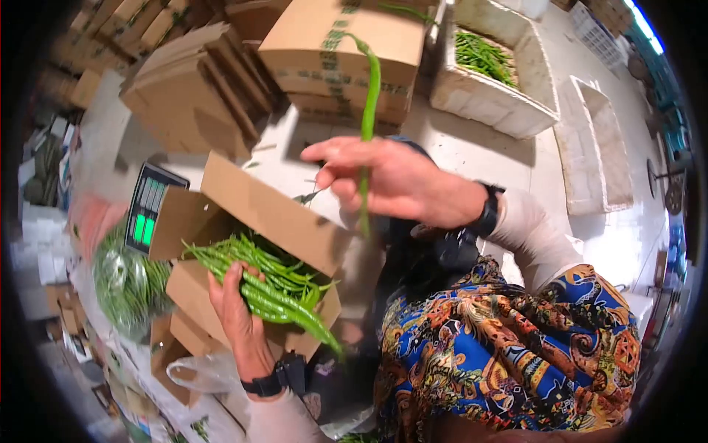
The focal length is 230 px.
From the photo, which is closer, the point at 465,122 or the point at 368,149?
the point at 368,149

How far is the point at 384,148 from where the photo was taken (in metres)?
0.197

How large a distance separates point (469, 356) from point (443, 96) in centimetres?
71.7

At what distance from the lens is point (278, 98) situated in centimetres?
72.8

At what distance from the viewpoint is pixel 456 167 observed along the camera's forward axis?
0.733 meters

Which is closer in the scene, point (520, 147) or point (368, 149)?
point (368, 149)

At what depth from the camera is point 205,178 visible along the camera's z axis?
0.403 m

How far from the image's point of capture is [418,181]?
0.196 meters

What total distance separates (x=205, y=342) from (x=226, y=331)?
45.7cm

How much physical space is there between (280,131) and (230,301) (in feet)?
2.161

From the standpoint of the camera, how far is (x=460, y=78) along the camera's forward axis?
0.532m

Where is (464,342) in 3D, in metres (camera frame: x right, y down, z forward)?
(0.130, 0.159, 0.213)

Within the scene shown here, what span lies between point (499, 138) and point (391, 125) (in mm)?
483

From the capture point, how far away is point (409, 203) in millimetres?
220

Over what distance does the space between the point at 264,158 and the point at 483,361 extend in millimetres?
826

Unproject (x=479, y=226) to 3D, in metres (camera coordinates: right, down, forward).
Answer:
(0.139, 0.020, 0.225)

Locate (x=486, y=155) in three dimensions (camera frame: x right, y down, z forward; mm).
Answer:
(501, -202, 742)

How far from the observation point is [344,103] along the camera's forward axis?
0.582 metres

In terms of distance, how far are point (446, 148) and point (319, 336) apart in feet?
2.320

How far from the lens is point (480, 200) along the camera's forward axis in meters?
0.220
